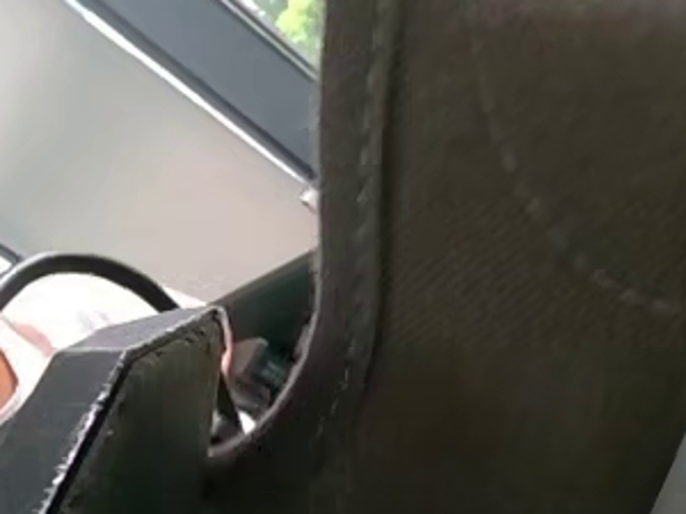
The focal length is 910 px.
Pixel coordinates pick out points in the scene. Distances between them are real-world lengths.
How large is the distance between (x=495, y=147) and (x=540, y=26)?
0.011 m

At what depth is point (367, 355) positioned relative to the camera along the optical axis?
8.7 centimetres

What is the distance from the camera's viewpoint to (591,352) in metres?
0.080

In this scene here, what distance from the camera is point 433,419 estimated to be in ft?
0.285

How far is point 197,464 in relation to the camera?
0.086m

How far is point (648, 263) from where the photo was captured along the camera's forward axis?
7.5cm

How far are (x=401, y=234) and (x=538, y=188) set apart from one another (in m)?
0.013

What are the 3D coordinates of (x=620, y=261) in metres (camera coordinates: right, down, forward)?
(0.024, 0.000, 0.075)

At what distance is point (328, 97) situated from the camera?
8.3 cm

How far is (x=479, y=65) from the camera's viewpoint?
0.079 m

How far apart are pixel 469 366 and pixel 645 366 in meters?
0.016

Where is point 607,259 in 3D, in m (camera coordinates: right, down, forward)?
(0.023, 0.000, 0.075)

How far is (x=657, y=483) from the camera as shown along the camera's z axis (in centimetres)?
8.1

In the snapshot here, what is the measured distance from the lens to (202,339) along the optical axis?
0.297 feet

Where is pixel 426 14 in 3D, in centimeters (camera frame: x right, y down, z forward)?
(0.7, -2.1, 7.8)
